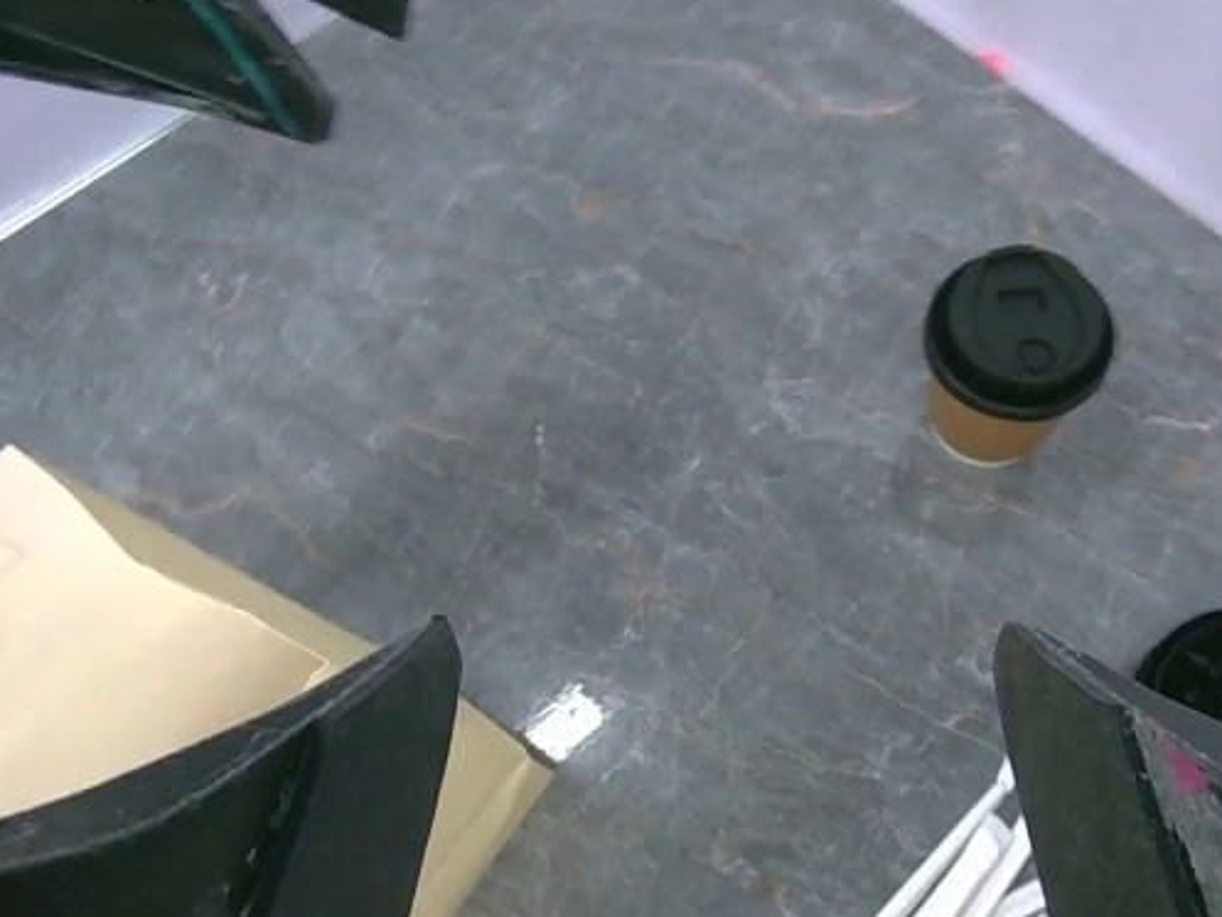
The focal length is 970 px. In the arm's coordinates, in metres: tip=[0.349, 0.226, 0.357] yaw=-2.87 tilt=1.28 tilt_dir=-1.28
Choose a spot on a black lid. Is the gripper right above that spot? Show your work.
Black lid: at (1019, 335)
Spot straight below the gripper: (761, 845)
Gap right in the picture ≈ 0.122 m
Gap up in the picture ≈ 0.210 m
Picture right, in the arm's axes = (cos(yaw), sin(yaw)) = (cos(-2.87), sin(-2.87)) = (-0.963, -0.268)
Picture up, in the arm's axes = (-sin(yaw), cos(yaw)) = (0.268, -0.963)
Move = gap right × picture right + gap up × picture up = 0.122 × (-0.963, -0.268) + 0.210 × (0.268, -0.963) = (-0.061, -0.235) m
New position = tip + move = (0.349, 0.226) + (-0.061, -0.235) = (0.288, -0.009) m
Length of the move = √((-0.061)² + (-0.235)²) = 0.243 m
Lined up (within 0.02 m)? 0.243 ≥ 0.02, so no
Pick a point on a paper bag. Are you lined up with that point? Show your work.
Paper bag: at (116, 647)
Spot straight below the gripper: (761, 845)
Gap right in the picture ≈ -0.151 m
Gap up in the picture ≈ 0.022 m
Picture right, in the arm's axes = (cos(yaw), sin(yaw)) = (cos(-2.87), sin(-2.87)) = (-0.963, -0.268)
Picture up, in the arm's axes = (-sin(yaw), cos(yaw)) = (0.268, -0.963)
Move = gap right × picture right + gap up × picture up = -0.151 × (-0.963, -0.268) + 0.022 × (0.268, -0.963) = (0.151, 0.019) m
New position = tip + move = (0.349, 0.226) + (0.151, 0.019) = (0.500, 0.245) m
Length of the move = √(0.151² + 0.019²) = 0.152 m
Lined up (within 0.02 m)? 0.152 ≥ 0.02, so no
